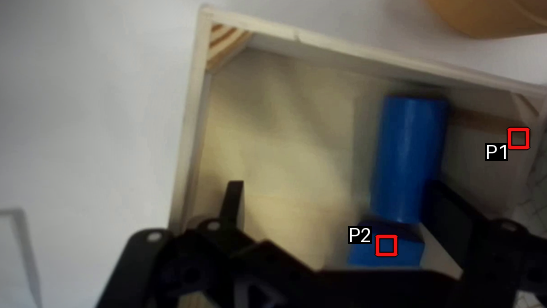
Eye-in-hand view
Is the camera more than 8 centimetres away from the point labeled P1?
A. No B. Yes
B. Yes
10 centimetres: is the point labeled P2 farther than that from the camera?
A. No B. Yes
B. Yes
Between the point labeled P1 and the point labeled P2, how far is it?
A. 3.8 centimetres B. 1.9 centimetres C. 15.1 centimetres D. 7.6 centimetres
D. 7.6 centimetres
